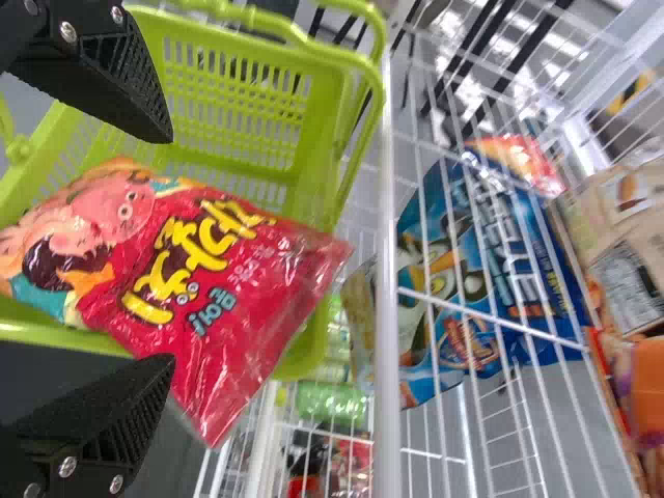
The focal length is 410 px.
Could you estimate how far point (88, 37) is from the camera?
10.1cm

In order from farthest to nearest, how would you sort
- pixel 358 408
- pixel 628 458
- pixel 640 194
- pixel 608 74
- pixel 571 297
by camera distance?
pixel 358 408 > pixel 608 74 > pixel 571 297 > pixel 640 194 > pixel 628 458

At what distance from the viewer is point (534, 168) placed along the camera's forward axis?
444 mm

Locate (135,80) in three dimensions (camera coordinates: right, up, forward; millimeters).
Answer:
(-61, 51, 123)

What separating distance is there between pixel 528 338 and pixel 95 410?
24.1cm

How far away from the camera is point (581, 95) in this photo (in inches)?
19.33

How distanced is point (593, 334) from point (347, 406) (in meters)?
0.520

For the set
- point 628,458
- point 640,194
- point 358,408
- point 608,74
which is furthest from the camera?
point 358,408

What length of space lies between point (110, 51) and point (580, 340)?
30.6 centimetres

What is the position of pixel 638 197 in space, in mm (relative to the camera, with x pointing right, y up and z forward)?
(209, 34, 281)

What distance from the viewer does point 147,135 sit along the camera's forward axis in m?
0.151

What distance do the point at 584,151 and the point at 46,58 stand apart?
1.690ft

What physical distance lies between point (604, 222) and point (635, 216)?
2.3 cm

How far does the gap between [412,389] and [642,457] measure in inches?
10.29

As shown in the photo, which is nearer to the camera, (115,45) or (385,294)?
(115,45)

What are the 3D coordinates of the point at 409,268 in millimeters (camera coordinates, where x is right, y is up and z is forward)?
(83, -25, 469)

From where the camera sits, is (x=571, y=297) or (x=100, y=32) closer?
(x=100, y=32)

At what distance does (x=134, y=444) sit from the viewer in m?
0.124

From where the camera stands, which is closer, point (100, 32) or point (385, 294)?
point (100, 32)

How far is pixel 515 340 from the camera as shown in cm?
34.5

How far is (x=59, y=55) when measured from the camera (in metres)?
0.096

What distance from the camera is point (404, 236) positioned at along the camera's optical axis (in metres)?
0.503

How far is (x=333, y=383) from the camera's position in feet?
2.397
